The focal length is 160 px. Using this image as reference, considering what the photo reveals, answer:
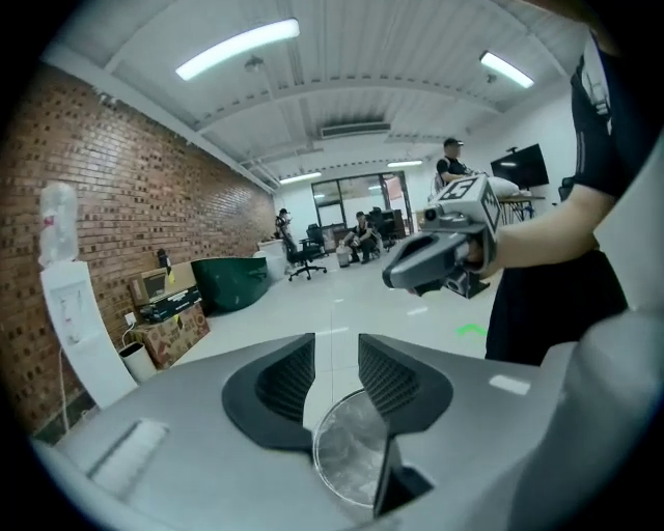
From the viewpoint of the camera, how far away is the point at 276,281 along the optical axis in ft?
8.96

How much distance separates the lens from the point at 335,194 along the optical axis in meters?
4.76

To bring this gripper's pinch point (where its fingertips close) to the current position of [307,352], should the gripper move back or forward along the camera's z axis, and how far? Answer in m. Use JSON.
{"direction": "back", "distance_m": 0.023}

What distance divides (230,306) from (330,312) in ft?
4.00

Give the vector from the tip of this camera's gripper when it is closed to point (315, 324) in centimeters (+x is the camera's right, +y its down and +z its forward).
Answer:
(-15.3, 43.2, 103.9)

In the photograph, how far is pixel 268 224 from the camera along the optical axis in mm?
4142

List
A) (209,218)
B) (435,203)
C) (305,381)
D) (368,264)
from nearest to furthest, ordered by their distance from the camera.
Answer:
(305,381) → (435,203) → (209,218) → (368,264)

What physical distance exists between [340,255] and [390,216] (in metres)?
2.22

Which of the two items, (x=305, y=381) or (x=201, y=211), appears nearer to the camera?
(x=305, y=381)

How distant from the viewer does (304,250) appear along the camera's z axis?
268.0cm

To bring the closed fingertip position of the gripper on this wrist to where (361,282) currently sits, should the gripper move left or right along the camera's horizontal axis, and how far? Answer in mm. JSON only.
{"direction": "right", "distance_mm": 325}

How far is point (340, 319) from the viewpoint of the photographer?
1.16m

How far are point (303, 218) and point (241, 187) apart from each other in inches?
88.01

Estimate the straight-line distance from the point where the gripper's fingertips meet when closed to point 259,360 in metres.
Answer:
0.07

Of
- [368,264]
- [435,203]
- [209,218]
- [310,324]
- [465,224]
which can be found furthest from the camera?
[368,264]

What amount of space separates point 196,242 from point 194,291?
2.828ft

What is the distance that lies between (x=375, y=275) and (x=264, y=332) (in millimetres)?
1532

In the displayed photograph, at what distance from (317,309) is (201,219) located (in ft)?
6.54

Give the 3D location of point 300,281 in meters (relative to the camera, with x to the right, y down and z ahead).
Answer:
(-0.555, 0.331, 2.479)

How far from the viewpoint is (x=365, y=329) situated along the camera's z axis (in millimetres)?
976

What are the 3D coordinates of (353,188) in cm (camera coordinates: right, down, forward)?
(58.9, -233.0, 471.6)

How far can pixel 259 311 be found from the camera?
154.2 cm

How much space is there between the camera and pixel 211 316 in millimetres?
1526

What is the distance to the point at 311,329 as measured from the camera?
108.6 cm

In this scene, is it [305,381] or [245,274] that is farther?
[245,274]

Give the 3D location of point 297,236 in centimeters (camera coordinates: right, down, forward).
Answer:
(-121.1, -78.1, 494.4)
